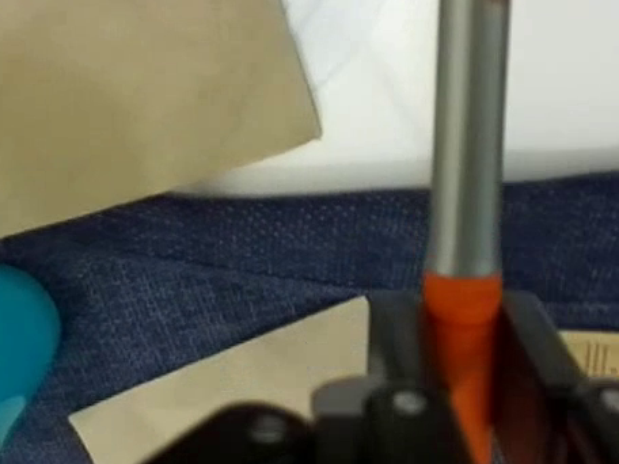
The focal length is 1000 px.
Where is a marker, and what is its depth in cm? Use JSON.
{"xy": [464, 285], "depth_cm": 16.0}
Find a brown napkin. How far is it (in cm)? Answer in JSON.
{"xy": [116, 65], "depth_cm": 42.4}
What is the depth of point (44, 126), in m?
0.44
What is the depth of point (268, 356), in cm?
46.2
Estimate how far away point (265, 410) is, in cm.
12.3
